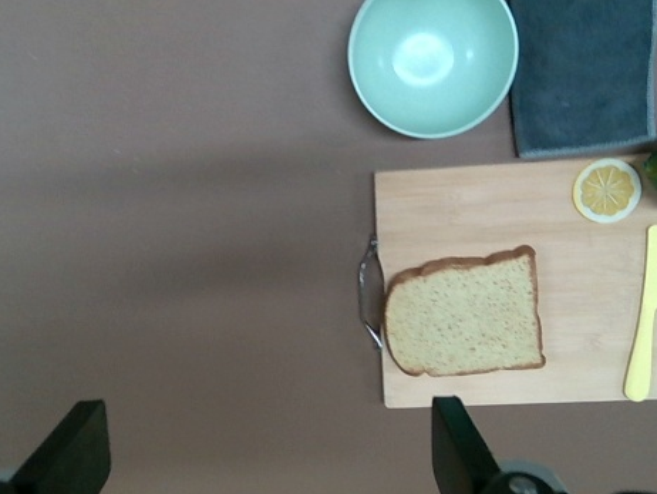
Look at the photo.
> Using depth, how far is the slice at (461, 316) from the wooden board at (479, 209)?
10.1 cm.
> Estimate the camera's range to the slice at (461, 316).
51.2 cm.
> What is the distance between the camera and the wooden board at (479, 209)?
50.1 cm.
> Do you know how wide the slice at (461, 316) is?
14.0 cm.
